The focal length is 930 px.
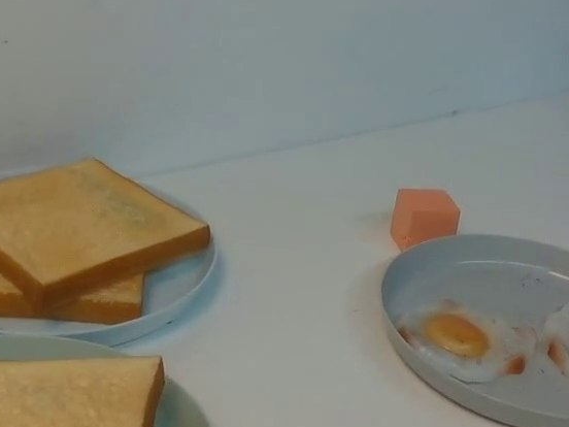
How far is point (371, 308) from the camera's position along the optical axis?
0.573 metres

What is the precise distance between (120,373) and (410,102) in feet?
1.549

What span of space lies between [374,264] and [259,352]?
127 millimetres

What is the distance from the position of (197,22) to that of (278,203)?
0.468ft

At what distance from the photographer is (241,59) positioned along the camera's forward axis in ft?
2.258

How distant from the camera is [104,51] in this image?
623 mm

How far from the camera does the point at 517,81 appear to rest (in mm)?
865

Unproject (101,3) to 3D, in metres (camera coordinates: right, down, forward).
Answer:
(-0.118, -0.136, 0.606)

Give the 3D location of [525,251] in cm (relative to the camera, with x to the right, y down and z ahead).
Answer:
(16.2, 2.5, 62.0)

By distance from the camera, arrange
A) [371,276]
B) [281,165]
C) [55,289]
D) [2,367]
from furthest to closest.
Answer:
[281,165], [371,276], [55,289], [2,367]

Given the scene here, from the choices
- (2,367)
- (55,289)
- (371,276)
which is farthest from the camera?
(371,276)

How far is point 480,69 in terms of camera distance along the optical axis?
0.833m

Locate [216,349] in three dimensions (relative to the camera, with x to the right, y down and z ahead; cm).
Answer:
(-3.8, 7.6, 52.4)

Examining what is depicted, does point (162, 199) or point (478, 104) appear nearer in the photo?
point (162, 199)

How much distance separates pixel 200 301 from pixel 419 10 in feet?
1.106

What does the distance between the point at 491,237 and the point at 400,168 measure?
6.01 inches

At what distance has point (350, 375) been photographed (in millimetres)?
513

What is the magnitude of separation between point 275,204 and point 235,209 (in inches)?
1.25

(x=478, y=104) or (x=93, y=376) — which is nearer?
(x=93, y=376)

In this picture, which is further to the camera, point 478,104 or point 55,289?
point 478,104

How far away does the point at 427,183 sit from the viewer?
74.0 centimetres

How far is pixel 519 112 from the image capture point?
897 millimetres

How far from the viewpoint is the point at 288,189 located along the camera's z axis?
707mm
